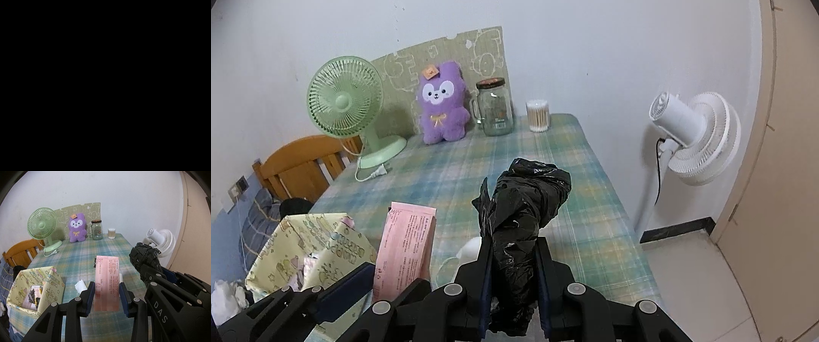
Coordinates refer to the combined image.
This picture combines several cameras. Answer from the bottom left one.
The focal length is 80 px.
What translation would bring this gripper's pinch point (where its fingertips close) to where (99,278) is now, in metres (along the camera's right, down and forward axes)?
(-0.010, -0.011, -0.007)

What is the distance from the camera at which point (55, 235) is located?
1.917 ft

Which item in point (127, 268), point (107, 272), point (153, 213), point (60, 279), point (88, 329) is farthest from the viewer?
point (153, 213)

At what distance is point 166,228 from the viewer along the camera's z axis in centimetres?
71.5

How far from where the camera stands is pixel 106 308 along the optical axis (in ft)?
0.350

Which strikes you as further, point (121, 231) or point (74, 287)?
point (121, 231)

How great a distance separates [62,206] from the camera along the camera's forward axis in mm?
451

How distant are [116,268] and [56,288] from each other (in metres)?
0.189

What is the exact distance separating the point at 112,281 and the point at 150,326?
0.173 m

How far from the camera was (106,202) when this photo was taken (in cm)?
50.8

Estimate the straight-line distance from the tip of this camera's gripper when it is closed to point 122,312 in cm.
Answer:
13.3

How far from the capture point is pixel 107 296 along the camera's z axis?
0.372 feet

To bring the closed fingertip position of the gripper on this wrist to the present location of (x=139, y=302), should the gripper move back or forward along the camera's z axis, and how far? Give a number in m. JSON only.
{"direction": "back", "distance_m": 0.062}

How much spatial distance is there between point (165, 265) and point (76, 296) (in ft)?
4.477

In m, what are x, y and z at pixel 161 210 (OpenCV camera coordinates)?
(0.581, -0.558, 0.570)

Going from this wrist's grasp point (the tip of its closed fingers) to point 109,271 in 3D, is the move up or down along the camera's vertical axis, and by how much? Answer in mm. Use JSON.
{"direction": "up", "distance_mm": 21}

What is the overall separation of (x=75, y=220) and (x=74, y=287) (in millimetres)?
476

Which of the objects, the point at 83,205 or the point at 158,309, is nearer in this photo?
the point at 158,309

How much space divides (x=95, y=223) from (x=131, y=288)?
1.497 feet

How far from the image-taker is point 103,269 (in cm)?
13.0

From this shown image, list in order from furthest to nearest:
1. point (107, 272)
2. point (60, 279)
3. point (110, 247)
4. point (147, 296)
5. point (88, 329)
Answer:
point (110, 247) → point (60, 279) → point (88, 329) → point (107, 272) → point (147, 296)

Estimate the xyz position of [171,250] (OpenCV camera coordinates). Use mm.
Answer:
(535, -105, 509)

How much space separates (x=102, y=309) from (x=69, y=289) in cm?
20.1

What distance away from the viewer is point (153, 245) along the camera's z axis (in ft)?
2.082

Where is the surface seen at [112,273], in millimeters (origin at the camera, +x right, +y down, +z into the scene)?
(9, 16, 128)

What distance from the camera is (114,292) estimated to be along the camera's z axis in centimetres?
11.6

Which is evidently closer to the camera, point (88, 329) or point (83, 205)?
point (88, 329)
